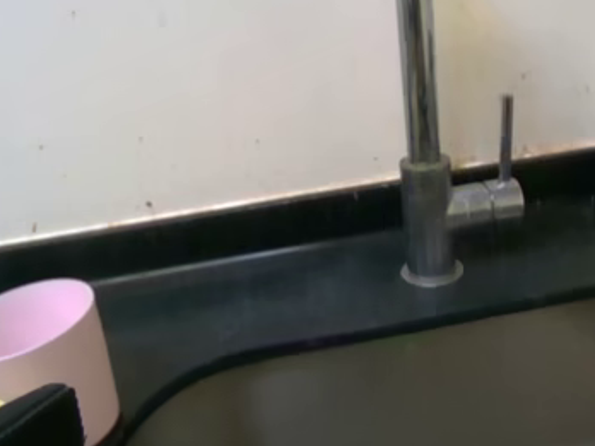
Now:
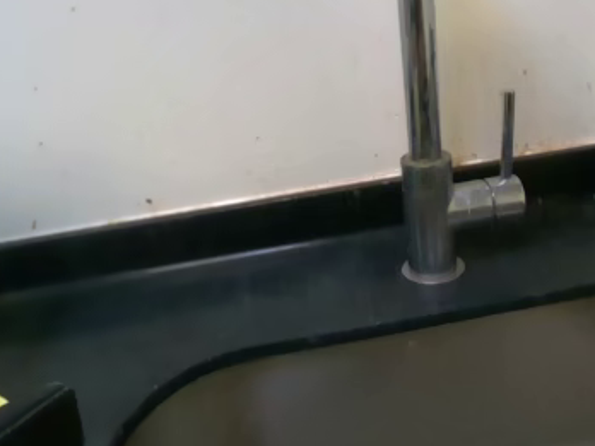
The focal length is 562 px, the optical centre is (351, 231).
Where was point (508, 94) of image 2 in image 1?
[507, 98]
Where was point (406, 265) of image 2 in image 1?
[404, 268]
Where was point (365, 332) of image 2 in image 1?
[364, 334]
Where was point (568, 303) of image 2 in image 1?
[567, 305]
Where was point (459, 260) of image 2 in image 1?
[457, 263]
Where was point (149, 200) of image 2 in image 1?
[149, 203]
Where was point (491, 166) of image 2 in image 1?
[490, 169]
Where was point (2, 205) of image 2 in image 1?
[2, 208]
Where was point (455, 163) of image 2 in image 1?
[454, 166]
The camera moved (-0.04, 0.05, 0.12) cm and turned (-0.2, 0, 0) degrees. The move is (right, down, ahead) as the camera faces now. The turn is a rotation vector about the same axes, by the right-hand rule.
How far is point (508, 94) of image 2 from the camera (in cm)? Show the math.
In image 1: (507, 98)
Lens distortion: small
Without the rotation = (507, 98) rotated by (0.2, 0, 0) degrees = (507, 96)
Shift in y = 96 - 94 = 2 px, too small to triangulate
Depth by eye: about 42.2 cm
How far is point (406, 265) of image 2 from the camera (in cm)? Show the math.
In image 1: (404, 268)
Lens distortion: small
Without the rotation = (404, 268) rotated by (0.2, 0, 0) degrees = (404, 266)
Shift in x = 404 - 406 = -2 px, too small to triangulate
Depth by eye: about 46.2 cm
